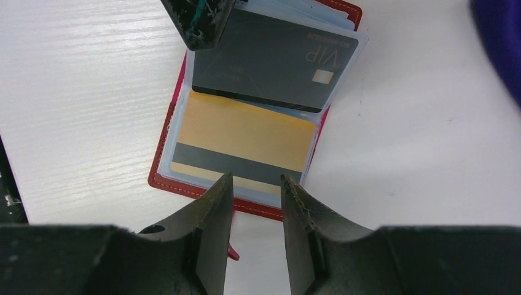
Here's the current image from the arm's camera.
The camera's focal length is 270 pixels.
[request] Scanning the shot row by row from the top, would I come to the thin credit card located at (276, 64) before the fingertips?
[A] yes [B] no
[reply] A
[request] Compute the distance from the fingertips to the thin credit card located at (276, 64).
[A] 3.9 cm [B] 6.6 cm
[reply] B
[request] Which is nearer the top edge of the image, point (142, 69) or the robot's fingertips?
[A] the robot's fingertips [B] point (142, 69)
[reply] B
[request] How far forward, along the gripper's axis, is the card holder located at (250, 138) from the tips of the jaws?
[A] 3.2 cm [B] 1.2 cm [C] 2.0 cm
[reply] A
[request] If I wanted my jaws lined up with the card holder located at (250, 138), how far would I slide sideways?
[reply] Left: 0.4 cm.
